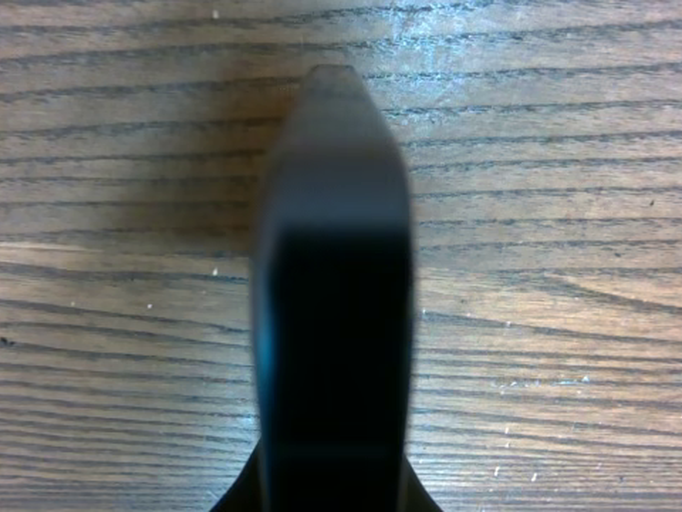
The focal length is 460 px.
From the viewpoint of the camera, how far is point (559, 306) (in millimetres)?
125

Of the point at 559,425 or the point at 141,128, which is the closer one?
the point at 141,128

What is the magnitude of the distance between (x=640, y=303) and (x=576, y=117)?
5.6cm

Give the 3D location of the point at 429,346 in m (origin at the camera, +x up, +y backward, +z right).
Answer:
(-0.025, -0.126, 0.024)

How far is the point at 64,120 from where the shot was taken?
0.104m

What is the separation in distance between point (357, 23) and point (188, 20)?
0.120 feet

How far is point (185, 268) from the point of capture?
0.116 metres

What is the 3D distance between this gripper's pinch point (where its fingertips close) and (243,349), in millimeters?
39

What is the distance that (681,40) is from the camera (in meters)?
0.106

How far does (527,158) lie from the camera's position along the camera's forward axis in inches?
4.41

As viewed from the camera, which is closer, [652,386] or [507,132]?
[507,132]

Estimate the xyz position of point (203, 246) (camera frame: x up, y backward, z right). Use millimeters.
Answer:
(2, -115, -34)

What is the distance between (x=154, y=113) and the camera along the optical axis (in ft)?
0.342

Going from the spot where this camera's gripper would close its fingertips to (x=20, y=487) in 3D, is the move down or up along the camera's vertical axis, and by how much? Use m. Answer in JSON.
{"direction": "down", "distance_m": 0.034}

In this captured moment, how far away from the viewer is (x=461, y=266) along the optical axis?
0.120 meters

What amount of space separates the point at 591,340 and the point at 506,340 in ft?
0.082

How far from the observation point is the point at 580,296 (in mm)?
125

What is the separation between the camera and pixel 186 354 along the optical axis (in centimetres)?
12.3

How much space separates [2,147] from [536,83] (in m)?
0.124

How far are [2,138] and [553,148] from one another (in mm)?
129

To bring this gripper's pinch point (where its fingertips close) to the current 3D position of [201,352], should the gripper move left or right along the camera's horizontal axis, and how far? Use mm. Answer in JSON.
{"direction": "left", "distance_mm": 36}

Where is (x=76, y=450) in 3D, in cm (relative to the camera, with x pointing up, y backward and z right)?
(-5.5, -13.1, -7.6)

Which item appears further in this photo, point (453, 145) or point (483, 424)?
point (483, 424)

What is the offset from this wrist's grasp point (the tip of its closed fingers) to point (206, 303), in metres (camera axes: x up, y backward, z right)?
(0.022, -0.024, -0.034)
